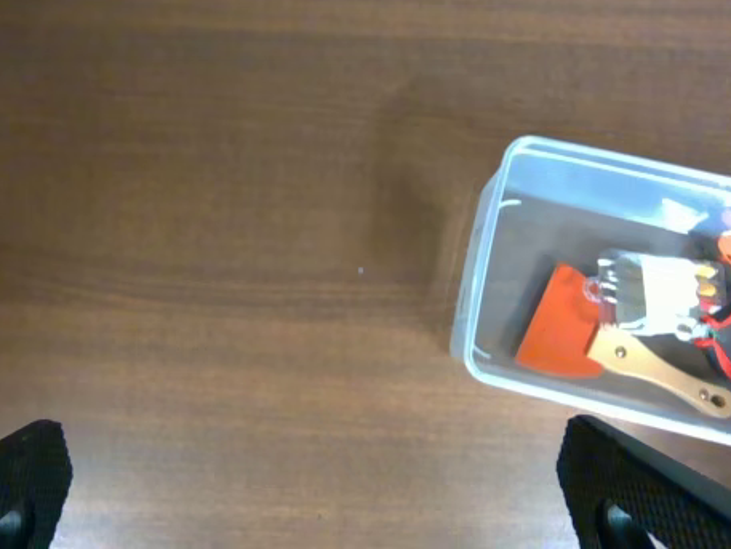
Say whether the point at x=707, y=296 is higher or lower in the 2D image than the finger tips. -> higher
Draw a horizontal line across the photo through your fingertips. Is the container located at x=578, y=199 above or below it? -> above
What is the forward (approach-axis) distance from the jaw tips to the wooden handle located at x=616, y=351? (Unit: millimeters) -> 293
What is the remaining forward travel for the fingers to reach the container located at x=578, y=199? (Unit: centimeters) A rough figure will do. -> 36
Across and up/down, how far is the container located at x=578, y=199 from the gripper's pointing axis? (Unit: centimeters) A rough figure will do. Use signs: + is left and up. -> -23, -8
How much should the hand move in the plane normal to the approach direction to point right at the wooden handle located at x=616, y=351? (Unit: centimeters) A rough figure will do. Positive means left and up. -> -25, -19
